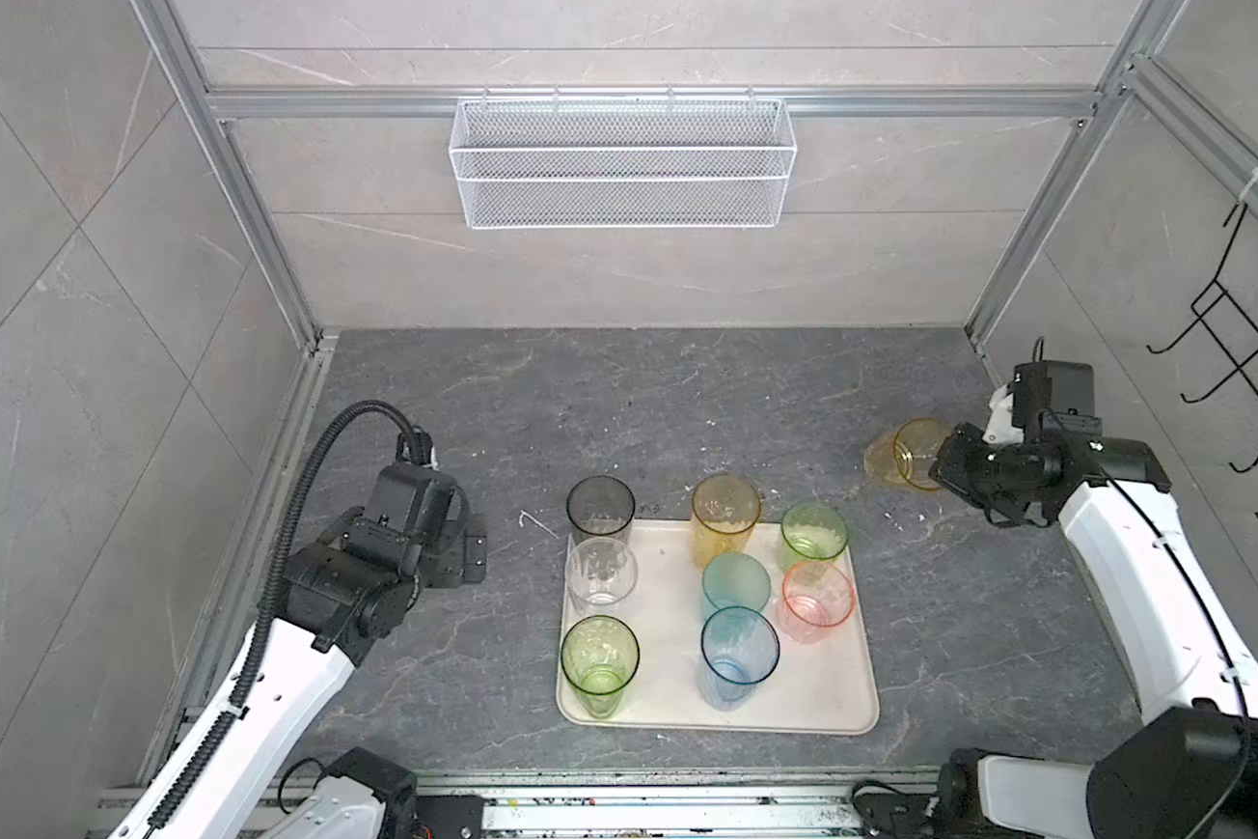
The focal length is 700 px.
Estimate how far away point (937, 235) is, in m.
1.121
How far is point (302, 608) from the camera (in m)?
0.488
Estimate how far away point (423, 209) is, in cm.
108.0
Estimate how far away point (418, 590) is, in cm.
57.3
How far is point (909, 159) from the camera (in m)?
1.025
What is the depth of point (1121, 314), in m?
0.952
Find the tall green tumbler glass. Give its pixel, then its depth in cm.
(599, 664), 84.6 cm
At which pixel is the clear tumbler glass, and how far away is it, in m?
(601, 571), 0.869 m
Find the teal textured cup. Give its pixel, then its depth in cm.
(731, 579), 87.8 cm
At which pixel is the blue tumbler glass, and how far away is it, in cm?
(735, 657), 85.7 cm
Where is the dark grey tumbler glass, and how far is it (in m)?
(595, 507), 0.858 m
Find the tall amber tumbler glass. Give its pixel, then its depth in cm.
(726, 505), 85.6 cm
